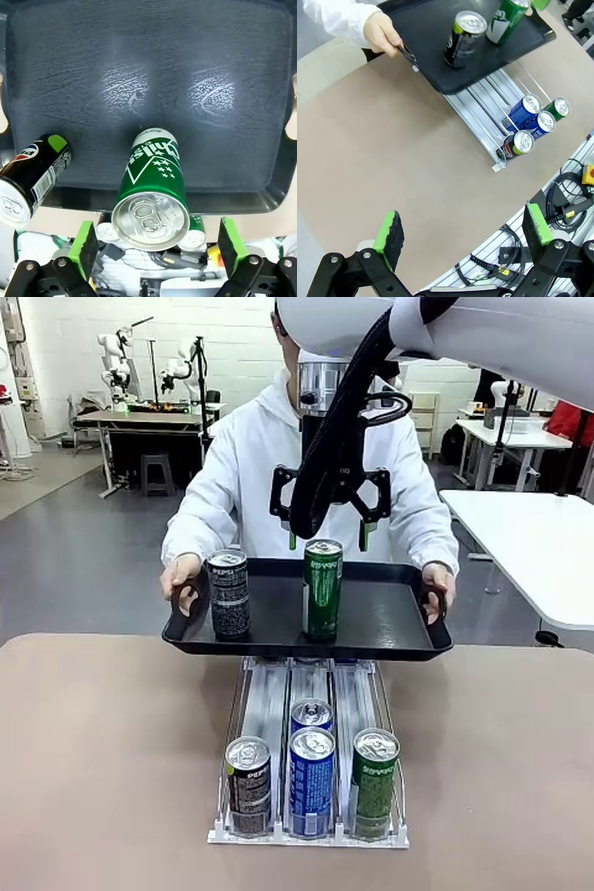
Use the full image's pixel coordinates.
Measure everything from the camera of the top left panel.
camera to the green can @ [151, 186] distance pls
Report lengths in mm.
157 millimetres
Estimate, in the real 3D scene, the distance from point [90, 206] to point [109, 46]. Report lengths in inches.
8.1 inches
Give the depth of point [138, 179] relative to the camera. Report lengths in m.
0.166 metres
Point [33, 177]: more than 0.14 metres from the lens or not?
yes
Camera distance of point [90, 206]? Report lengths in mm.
292 millimetres
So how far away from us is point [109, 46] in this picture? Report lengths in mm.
237 millimetres
